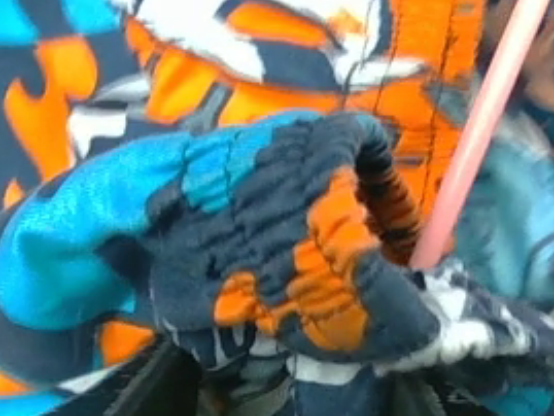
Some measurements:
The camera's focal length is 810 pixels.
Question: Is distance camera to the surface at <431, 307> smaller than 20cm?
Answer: yes

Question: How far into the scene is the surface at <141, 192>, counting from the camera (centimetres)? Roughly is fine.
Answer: about 12cm

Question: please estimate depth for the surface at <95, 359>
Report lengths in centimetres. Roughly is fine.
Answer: about 13cm

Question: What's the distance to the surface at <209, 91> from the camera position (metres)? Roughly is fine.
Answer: about 0.19m

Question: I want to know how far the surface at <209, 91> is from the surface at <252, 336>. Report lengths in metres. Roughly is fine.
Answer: about 0.08m

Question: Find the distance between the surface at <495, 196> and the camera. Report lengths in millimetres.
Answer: about 198mm

